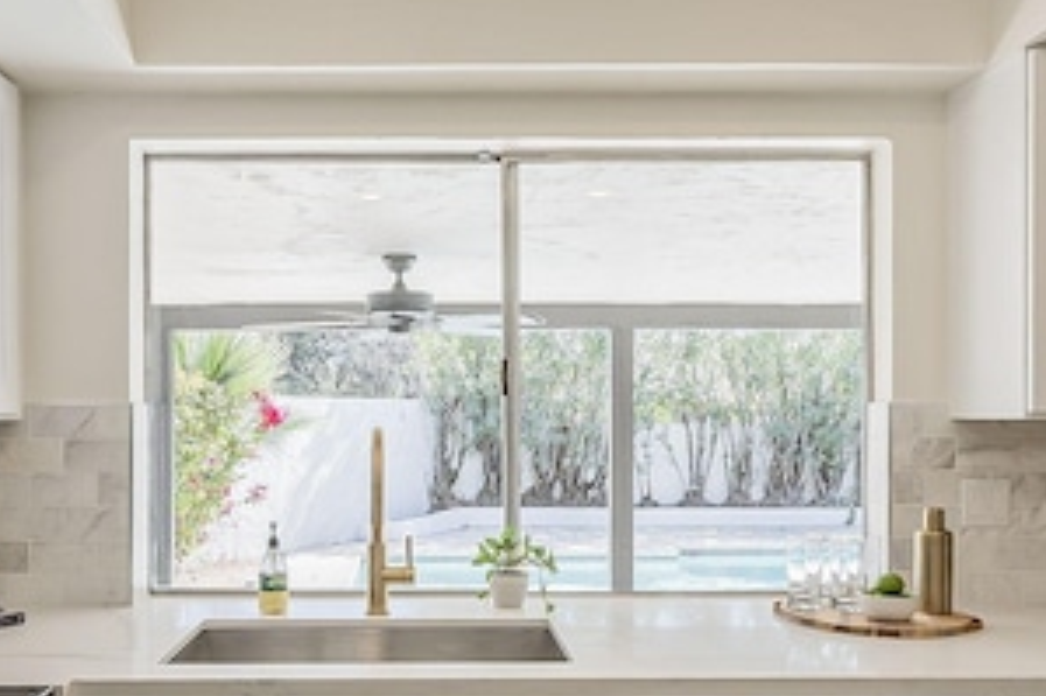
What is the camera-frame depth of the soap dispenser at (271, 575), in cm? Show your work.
Edges: (273, 523), (273, 616)
Actual span across the view ≈ 19.4 cm
Span in pixels = 616 − 523 = 93 px
Focal length ≈ 1300 px
Depth = focal length × actual span ÷ span in pixels = 1300 × 19.4 ÷ 93 = 271.2 cm
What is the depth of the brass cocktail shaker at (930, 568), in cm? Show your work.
Edges: (933, 505), (933, 618)
Actual span across the view ≈ 21.9 cm
Span in pixels = 618 − 505 = 113 px
Depth = focal length × actual span ÷ span in pixels = 1300 × 21.9 ÷ 113 = 251.9 cm
